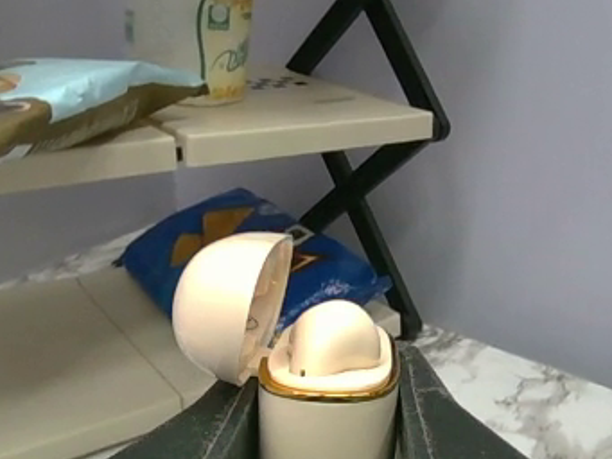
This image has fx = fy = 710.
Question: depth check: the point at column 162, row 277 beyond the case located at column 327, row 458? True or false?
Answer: true

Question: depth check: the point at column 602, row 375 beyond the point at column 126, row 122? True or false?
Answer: true

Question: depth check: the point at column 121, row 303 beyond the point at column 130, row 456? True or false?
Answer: true

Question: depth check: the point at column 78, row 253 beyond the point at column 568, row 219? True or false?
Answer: true

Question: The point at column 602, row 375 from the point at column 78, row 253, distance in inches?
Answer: 23.4 inches

